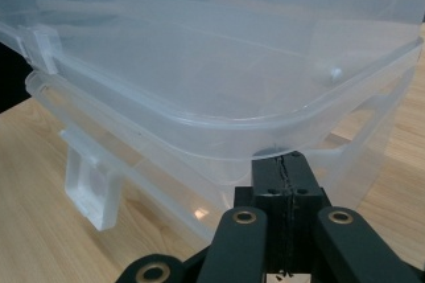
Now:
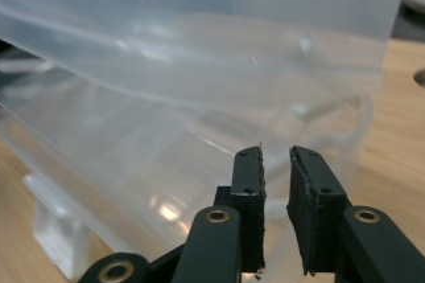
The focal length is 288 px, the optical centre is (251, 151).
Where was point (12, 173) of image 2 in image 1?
[42, 143]
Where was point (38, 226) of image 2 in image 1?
[69, 182]
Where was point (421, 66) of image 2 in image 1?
out of view
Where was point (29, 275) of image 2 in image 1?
[58, 234]
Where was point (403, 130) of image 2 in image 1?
out of view
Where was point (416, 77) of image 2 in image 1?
out of view
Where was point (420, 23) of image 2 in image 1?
out of view
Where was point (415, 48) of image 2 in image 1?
out of view
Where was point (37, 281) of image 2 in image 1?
[65, 239]
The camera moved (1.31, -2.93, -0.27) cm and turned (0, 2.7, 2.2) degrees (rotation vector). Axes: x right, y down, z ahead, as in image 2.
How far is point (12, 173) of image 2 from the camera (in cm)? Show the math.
Same point in image 1: (42, 143)
Lens distortion: small
Corrected for the turn = (42, 143) rotated by (0, -2.7, -2.2) degrees = (20, 151)
Parallax in y = 151 − 173 = -22 px
Pixels from centre = 151 − 151 = 0 px
Depth = (focal length × move down − pixels from centre × move ahead) ÷ parallax = (288 × (-2.93) − 0 × (-0.27)) ÷ (-22) = (-843.84 − 0) ÷ (-22) = -843.84 ÷ (-22) = 38.4 cm
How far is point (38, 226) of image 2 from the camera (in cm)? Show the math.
Same point in image 1: (69, 182)
Lens distortion: small
Corrected for the turn = (69, 182) rotated by (0, -2.7, -2.2) degrees = (51, 190)
Parallax in y = 190 − 226 = -36 px
Pixels from centre = 190 − 151 = 39 px
Depth = (focal length × move down − pixels from centre × move ahead) ÷ parallax = (288 × (-2.93) − 39 × (-0.27)) ÷ (-36) = (-843.84 − (-10.53)) ÷ (-36) = -833.31 ÷ (-36) = 23.1 cm
